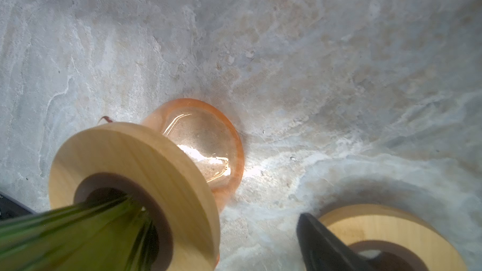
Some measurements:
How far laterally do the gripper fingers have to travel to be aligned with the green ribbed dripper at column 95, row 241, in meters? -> 0.042 meters left
